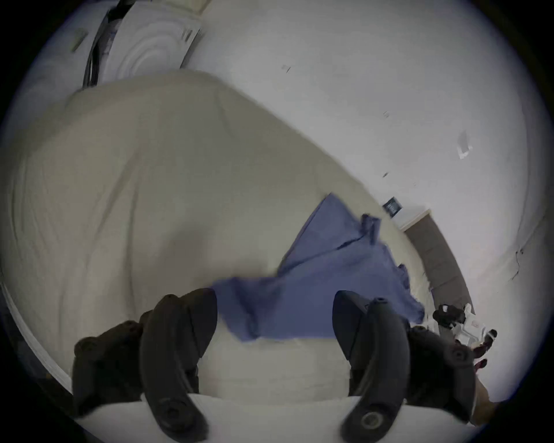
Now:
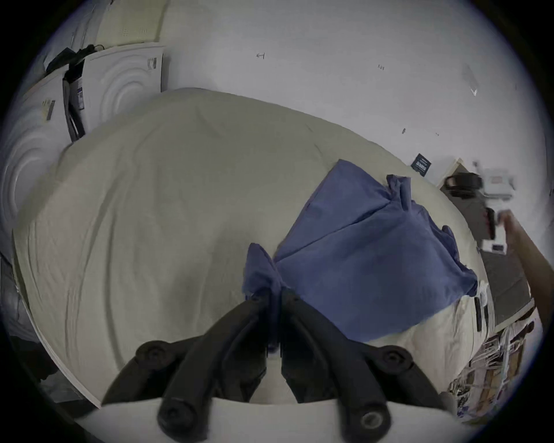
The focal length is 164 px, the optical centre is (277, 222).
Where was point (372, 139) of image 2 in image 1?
[356, 175]
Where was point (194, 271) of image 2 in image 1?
[219, 265]
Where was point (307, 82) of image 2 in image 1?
[317, 109]
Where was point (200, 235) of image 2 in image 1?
[225, 234]
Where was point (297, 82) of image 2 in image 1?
[309, 106]
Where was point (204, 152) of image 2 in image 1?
[226, 154]
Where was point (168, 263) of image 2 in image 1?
[195, 254]
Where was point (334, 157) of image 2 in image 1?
[327, 189]
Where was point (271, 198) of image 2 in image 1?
[279, 215]
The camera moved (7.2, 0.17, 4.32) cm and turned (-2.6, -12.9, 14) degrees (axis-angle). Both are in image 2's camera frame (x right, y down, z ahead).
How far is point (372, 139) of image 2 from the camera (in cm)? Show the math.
In image 1: (356, 175)
Lens distortion: too large to triangulate
Estimated depth: about 84.8 cm
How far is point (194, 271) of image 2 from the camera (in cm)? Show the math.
In image 1: (219, 265)
Lens distortion: too large to triangulate
Estimated depth: about 14.9 cm
